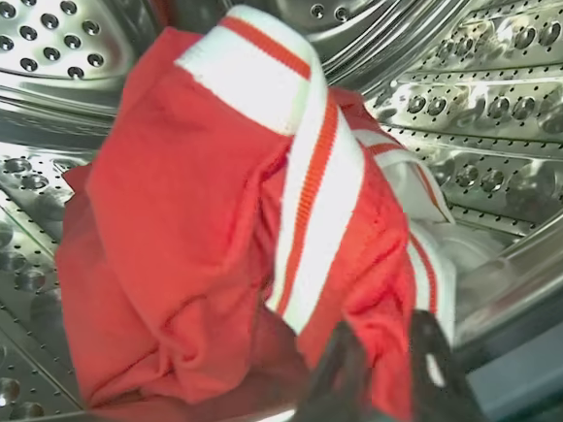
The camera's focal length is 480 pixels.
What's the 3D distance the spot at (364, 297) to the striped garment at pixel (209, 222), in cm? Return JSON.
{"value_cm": 3.5}
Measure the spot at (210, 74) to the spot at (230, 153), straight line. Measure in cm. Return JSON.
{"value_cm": 1.7}
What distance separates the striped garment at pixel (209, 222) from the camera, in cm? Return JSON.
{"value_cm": 10.2}
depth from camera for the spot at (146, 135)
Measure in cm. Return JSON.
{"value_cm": 10.5}
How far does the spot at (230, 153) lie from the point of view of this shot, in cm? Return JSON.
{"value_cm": 10.2}
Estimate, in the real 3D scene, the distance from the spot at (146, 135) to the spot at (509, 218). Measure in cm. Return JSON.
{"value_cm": 17.7}
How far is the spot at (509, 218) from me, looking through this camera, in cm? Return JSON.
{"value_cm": 21.7}
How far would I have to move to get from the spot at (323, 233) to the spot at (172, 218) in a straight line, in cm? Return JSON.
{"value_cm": 3.0}
